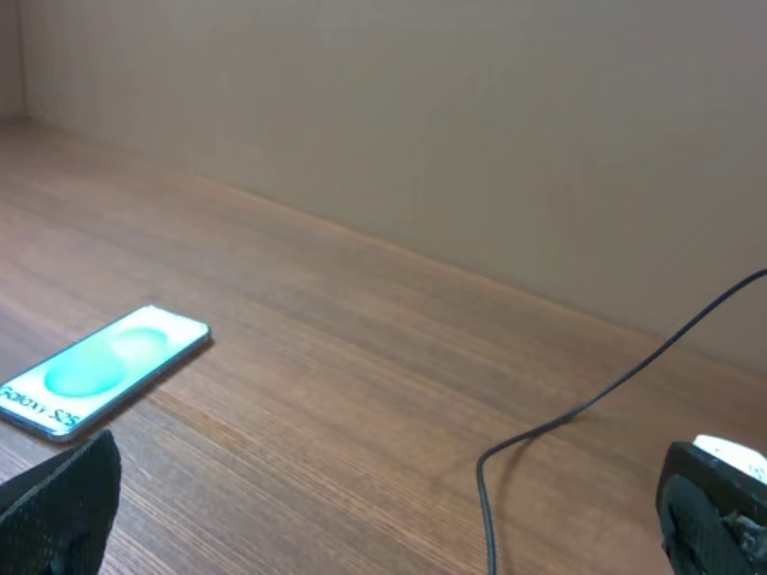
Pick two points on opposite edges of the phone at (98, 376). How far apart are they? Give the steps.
Physical size ≈ 14.3 cm
Opposite edges: (16, 424), (196, 321)
Apparent size = √((196 - 16)² + (424 - 321)²) = 207 px
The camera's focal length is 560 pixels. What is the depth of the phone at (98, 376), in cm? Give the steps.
Distance = focal length · physical size / apparent size = 560 · 14.3 / 207 = 38.7 cm
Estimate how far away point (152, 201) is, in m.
0.693
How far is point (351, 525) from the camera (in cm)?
31.0
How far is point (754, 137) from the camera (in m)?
0.497
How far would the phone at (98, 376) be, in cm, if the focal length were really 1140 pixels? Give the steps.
Distance = focal length · physical size / apparent size = 1140 · 14.3 / 207 = 78.8 cm
